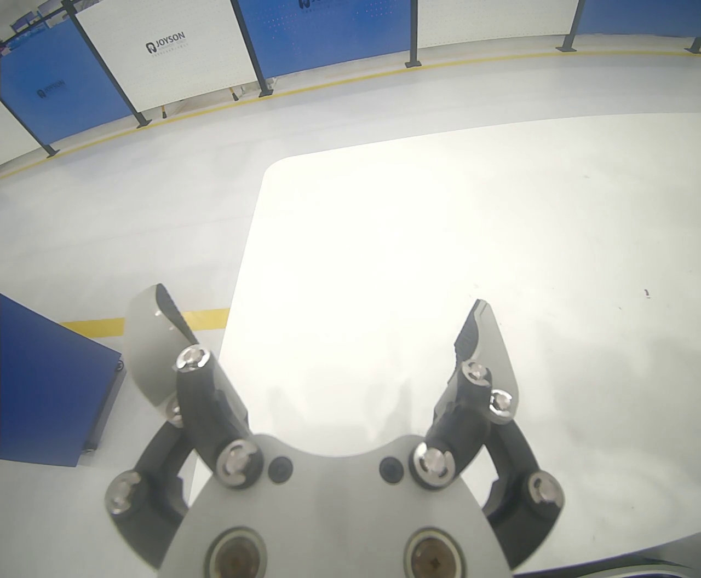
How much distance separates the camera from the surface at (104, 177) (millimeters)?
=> 2273 millimeters.
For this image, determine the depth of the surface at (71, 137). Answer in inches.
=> 118.0 inches.
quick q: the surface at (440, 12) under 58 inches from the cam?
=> No.
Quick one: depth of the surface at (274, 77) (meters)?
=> 2.540 meters.
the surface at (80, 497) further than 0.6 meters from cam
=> Yes.
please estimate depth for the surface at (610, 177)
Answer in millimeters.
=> 369 millimeters.
